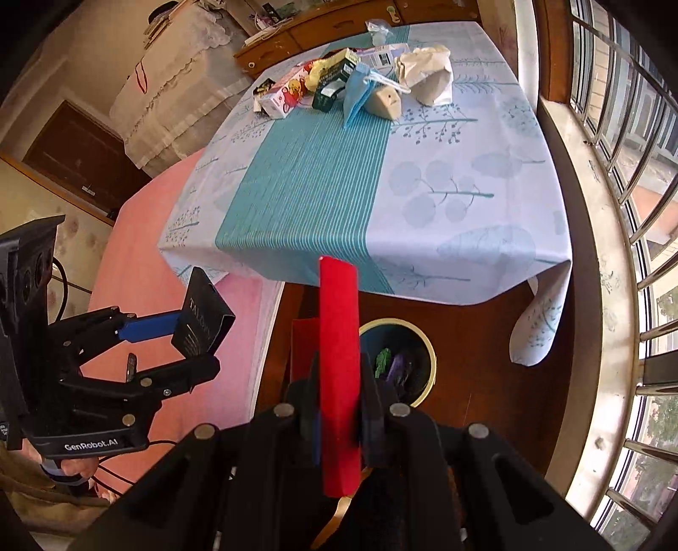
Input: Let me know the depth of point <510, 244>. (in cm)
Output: 17.2
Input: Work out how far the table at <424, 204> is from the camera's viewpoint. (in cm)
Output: 21.4
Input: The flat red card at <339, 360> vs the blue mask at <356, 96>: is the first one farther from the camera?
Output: No.
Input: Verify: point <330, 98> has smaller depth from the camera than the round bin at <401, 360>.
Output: Yes.
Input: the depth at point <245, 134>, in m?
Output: 0.417
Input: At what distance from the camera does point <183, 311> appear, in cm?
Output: 16.6
